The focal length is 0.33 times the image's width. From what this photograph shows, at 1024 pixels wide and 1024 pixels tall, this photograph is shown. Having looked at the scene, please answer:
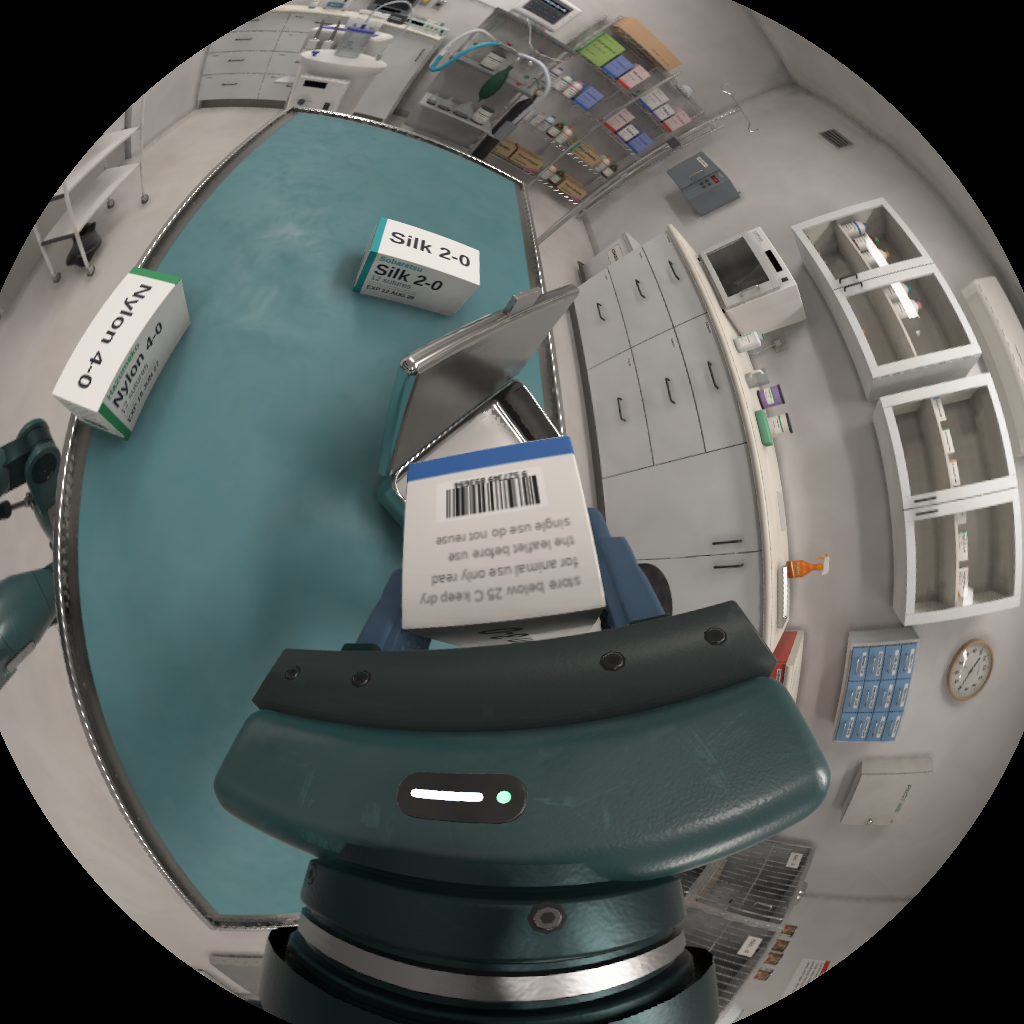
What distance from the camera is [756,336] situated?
1028mm

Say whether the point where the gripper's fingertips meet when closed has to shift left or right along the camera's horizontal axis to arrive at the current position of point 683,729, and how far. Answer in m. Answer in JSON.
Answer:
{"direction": "right", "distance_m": 0.026}

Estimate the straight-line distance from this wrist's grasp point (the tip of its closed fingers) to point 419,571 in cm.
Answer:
6.1

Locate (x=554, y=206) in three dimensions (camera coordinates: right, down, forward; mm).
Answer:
(376, -2700, 2083)

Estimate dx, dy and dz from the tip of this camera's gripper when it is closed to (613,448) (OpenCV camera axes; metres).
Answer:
(0.484, -0.315, 1.379)

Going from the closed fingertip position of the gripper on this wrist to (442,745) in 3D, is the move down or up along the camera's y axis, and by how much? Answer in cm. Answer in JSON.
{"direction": "down", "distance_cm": 2.4}

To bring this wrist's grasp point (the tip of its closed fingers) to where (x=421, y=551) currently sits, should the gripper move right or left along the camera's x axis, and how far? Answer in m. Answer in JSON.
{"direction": "left", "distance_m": 0.028}

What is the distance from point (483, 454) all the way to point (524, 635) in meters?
0.068

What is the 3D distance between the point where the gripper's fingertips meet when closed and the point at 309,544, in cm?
16.8

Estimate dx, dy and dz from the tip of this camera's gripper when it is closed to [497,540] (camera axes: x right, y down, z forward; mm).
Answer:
(-4, -4, -53)

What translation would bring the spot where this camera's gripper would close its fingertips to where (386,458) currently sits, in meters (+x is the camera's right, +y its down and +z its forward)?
(-0.076, -0.045, 0.040)

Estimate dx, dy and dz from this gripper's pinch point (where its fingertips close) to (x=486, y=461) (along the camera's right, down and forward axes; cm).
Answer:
(-0.8, -3.0, -3.9)

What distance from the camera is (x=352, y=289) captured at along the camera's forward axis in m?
0.258

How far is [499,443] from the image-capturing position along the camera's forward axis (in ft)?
1.113

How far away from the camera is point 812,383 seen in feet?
3.699

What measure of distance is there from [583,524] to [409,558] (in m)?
0.054

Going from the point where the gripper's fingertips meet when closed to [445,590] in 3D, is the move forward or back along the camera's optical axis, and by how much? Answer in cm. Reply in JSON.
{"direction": "back", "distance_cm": 5.8}

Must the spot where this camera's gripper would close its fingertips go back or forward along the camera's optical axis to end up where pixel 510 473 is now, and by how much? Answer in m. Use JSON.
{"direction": "back", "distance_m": 0.043}

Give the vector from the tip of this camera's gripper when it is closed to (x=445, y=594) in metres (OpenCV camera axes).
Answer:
(-0.019, 0.011, -0.058)

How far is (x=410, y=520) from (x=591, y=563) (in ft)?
0.193
